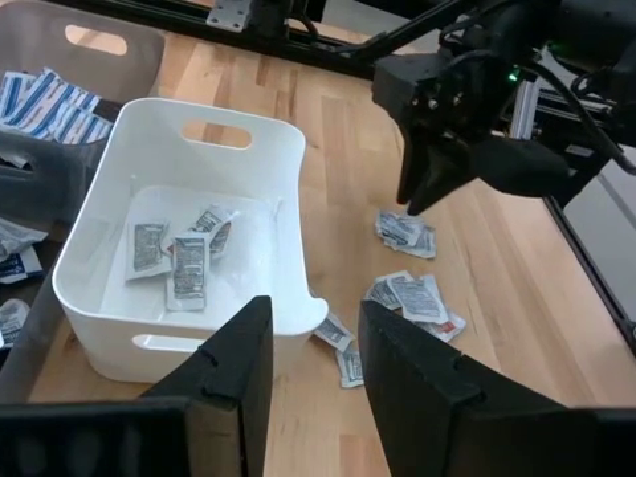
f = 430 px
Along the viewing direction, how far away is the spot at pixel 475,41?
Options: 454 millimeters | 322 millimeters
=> 322 millimeters
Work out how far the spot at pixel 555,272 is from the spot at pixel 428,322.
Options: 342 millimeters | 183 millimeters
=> 183 millimeters
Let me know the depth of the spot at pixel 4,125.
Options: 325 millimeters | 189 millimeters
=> 325 millimeters
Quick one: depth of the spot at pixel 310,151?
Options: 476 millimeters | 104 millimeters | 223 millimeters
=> 476 millimeters
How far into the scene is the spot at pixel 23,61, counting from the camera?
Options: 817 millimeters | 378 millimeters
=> 378 millimeters
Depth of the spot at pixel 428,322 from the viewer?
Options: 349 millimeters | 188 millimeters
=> 349 millimeters
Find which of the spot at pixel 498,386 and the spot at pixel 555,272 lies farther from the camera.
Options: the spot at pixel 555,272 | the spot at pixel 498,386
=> the spot at pixel 555,272
